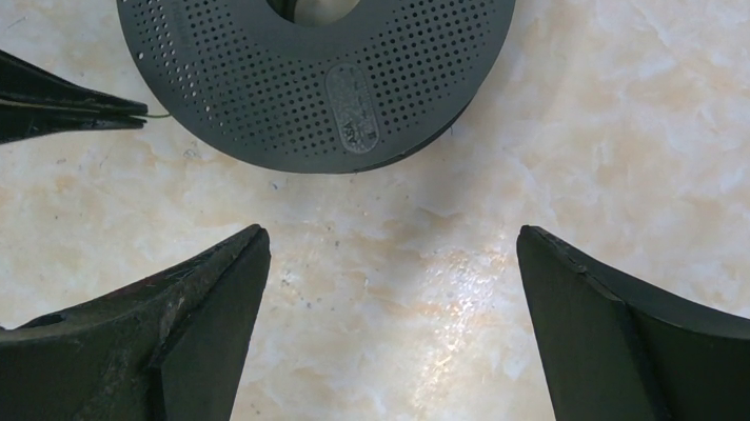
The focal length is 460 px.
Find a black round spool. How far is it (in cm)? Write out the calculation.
Location: (328, 99)
Edges: (127, 44), (501, 44)
Size in pixels = 501 − 127 = 374 px
Physical size ≈ 18.5 cm
Depth = focal length × physical size / size in pixels = 460 × 18.5 / 374 = 22.8 cm
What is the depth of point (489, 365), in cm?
28.2
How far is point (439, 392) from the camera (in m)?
0.28
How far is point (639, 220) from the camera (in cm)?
28.0
